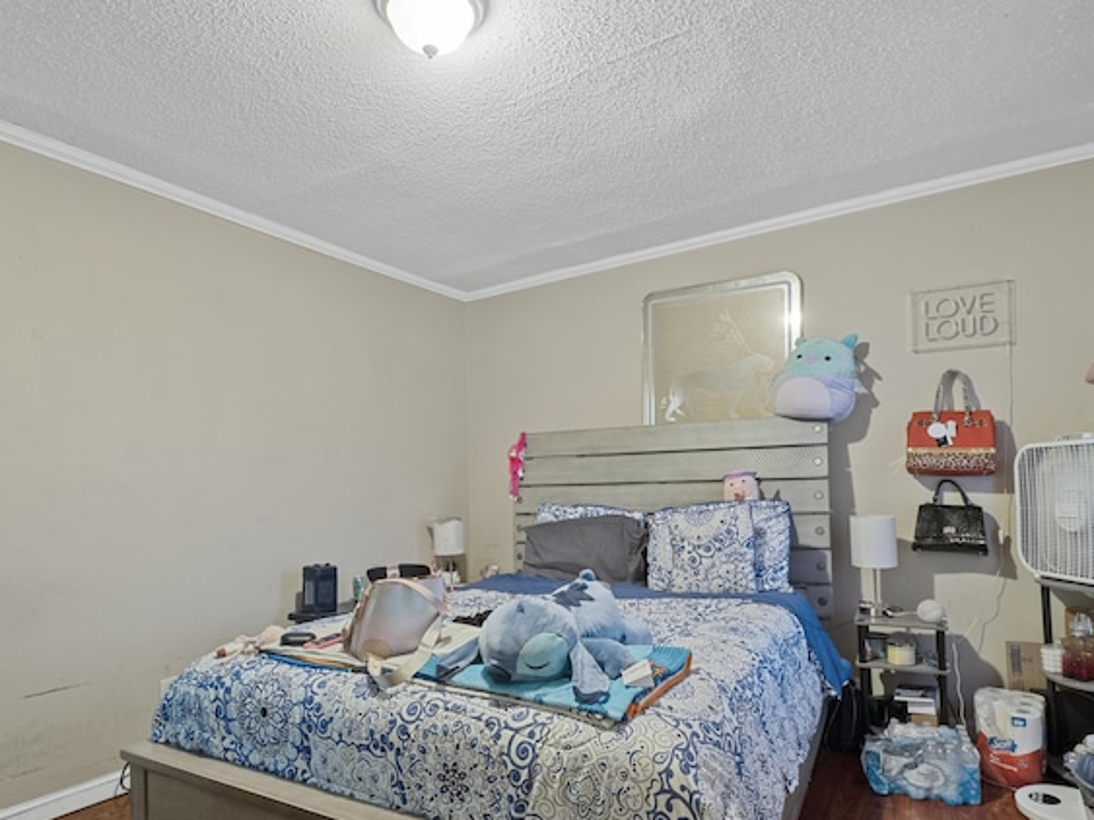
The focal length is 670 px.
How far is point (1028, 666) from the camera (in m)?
2.887
